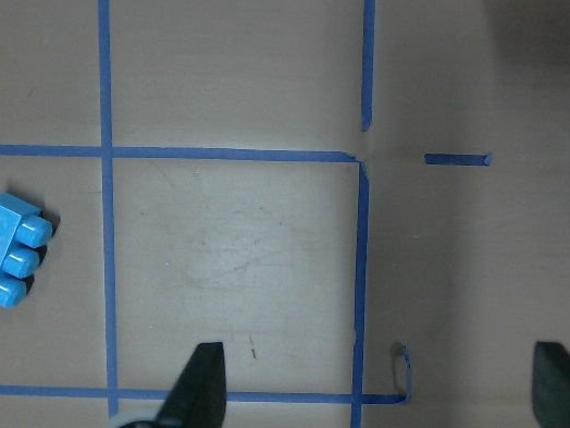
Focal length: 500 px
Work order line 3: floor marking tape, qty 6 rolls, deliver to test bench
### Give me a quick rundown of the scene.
A flat, scuffed surface is marked with strips of tape forming a grid, with some gaps on the right side. Part of a toy-style brick with round studs sticks in from the left edge. Dark gripper fingers show along the bottom and right edges.

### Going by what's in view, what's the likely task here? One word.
Unclear

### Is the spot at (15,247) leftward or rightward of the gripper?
Left.

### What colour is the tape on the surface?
Dark blue

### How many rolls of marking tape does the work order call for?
6 rolls

